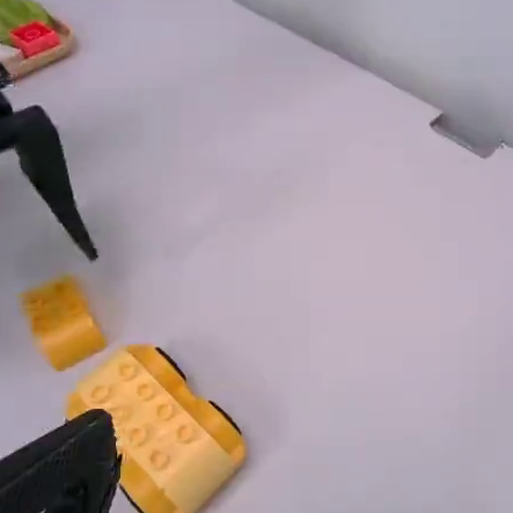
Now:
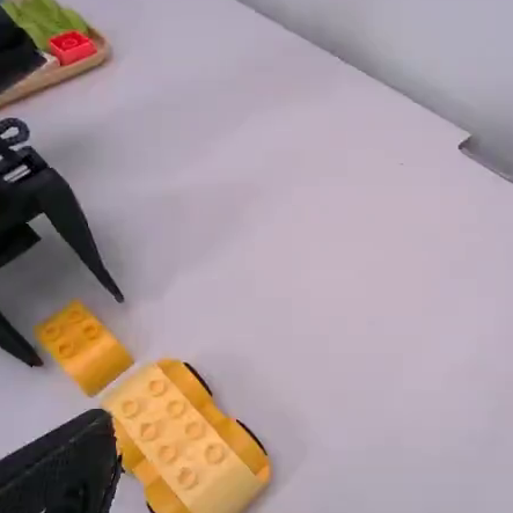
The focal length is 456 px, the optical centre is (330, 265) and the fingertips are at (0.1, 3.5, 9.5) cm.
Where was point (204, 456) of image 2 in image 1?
[176, 437]
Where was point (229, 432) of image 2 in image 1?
[202, 413]
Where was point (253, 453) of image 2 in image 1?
[226, 433]
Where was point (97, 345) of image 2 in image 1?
[74, 324]
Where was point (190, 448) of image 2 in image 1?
[161, 430]
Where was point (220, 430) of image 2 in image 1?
[192, 411]
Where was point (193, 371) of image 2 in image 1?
[166, 355]
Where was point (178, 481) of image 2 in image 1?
[150, 462]
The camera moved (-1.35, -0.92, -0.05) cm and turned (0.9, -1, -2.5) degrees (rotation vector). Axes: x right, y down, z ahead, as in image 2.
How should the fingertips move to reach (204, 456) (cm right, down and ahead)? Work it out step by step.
In image 1: (176, 437)
Lens distortion: small
With the camera's turn undone = (176, 437) rotated by (-0.9, 1, 2.5) degrees = (176, 437)
Parallax in x = 176 − 204 = -28 px
Pixels from centre = 176 − 330 = -154 px
Depth = (focal length × move right − pixels from centre × move ahead) / parallax = (456 × (-1.35) − (-154) × (-0.05)) / (-28) = (-615.6 − 7.7) / (-28) = -623.3 / (-28) = 22.3 cm
Right of the camera = (x − centre x) × depth / focal length = (204 − 330) × 22.3 / 456 = -6.2 cm
Down from the camera = (y − centre y) × depth / focal length = (456 − 265) × 22.3 / 456 = 9.3 cm
From the fingertips = (right, down, depth) − fingertips = (-6.2, 9.3, 22.3) − (0.1, 3.5, 9.5) = (-6.3, 5.8, 12.8) cm
Would closing now pinch that exact spot? no
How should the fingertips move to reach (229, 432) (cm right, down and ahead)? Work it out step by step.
In image 1: (202, 413)
Lens distortion: small
With the camera's turn undone = (202, 413) rotated by (-0.9, 1, 2.5) degrees = (203, 415)
Parallax in x = 203 − 229 = -26 px
Pixels from centre = 203 − 330 = -127 px
Depth = (focal length × move right − pixels from centre × move ahead) / parallax = (456 × (-1.35) − (-127) × (-0.05)) / (-26) = (-615.6 − 6.35) / (-26) = -621.95 / (-26) = 23.9 cm
Right of the camera = (x − centre x) × depth / focal length = (229 − 330) × 23.9 / 456 = -5.3 cm
Down from the camera = (y − centre y) × depth / focal length = (432 − 265) × 23.9 / 456 = 8.8 cm
From the fingertips = (right, down, depth) − fingertips = (-5.3, 8.8, 23.9) − (0.1, 3.5, 9.5) = (-5.4, 5.3, 14.4) cm
Would closing now pinch that exact spot? no
